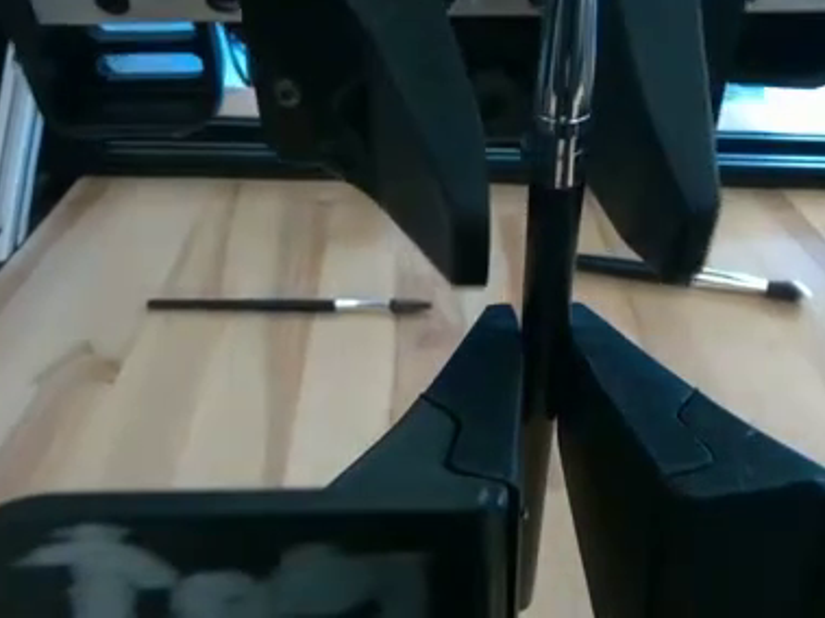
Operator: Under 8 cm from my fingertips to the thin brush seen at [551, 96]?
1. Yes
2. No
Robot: 1
